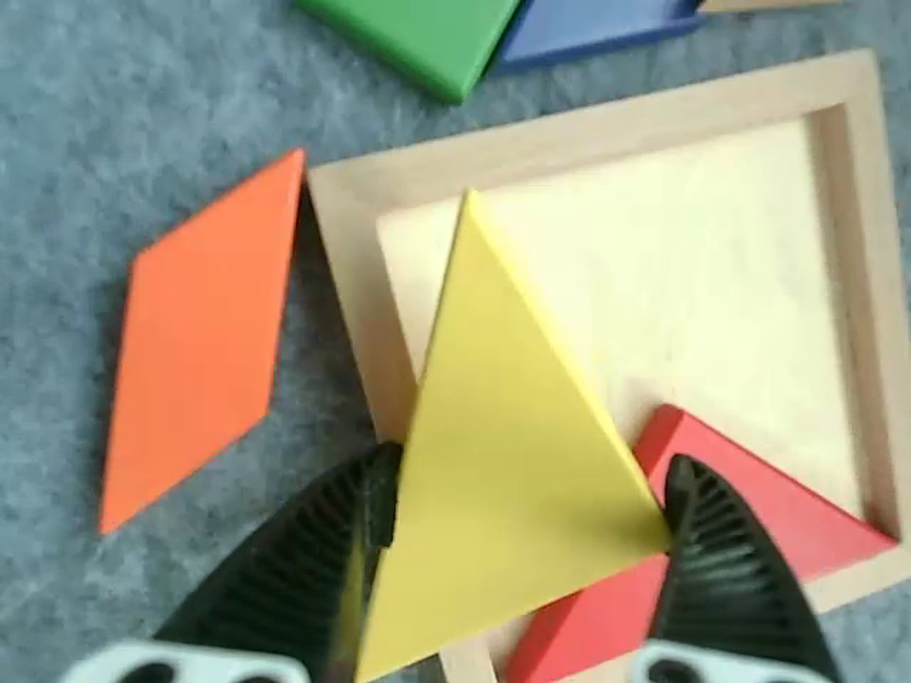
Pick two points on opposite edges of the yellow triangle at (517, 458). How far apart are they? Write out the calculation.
True size ~ 3.9 cm
Opposite edges: (410, 434), (648, 489)
Size in the image = sqrt((648 - 410)**2 + (489 - 434)**2) = 244 px
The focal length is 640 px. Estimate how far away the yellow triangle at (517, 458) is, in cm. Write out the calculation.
Depth = focal length * true size / size in the image = 640 * 3.9 / 244 = 10.2 cm
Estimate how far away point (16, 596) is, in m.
0.114
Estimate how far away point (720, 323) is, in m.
0.142
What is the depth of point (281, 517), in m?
0.099
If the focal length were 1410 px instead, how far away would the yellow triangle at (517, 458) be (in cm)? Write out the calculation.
Depth = focal length * true size / size in the image = 1410 * 3.9 / 244 = 22.5 cm
